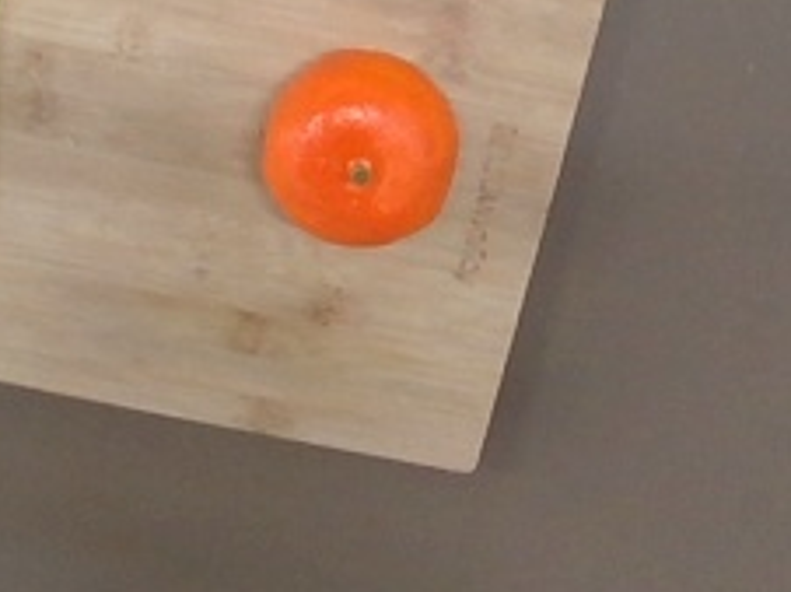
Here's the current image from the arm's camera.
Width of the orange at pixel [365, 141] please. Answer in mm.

Approx. 71mm

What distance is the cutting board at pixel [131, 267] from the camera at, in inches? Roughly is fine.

Approx. 22in

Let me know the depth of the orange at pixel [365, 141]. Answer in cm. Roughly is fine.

Approx. 49cm

